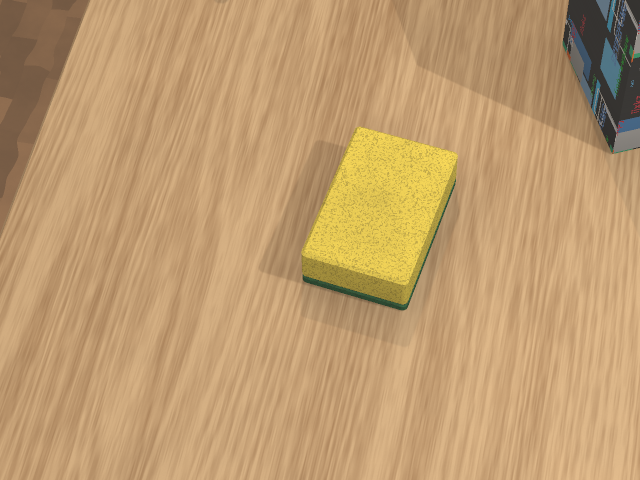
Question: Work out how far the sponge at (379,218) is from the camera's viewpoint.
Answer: Approximately 101.4 cm.

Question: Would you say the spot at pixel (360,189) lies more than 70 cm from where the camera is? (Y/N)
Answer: Y.

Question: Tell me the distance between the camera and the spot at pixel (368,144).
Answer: Approximately 104.6 cm.

